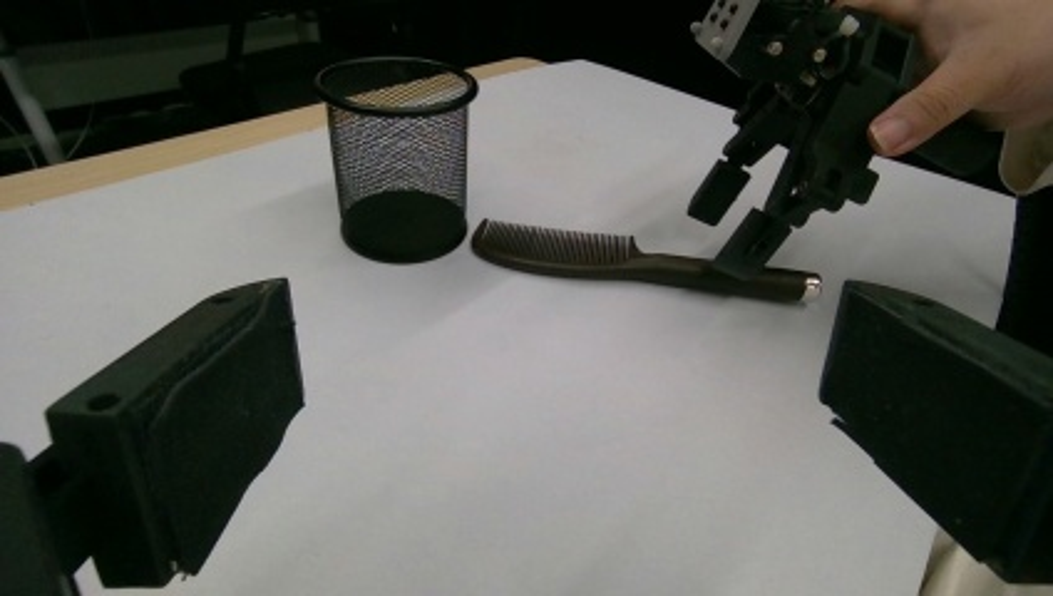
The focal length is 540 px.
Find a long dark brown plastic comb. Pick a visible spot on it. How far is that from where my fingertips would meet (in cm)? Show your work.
Where the fingertips would meet: pixel (571, 333), depth ≈ 11.4 cm
Long dark brown plastic comb: pixel (542, 252), depth ≈ 34.9 cm
Forward = object depth − fingertip depth = 34.9 − 11.4 = 23.5 cm
Right of the fingertips ≈ 0.1 cm
Down from the fingertips ≈ -3.7 cm
Straight-line distance = √(forward² + right² + down²) = √(23.5² + 0.1² + (-3.7)²) = 23.8 cm
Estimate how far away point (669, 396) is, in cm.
27.3
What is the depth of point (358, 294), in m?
0.311
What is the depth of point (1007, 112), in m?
0.252
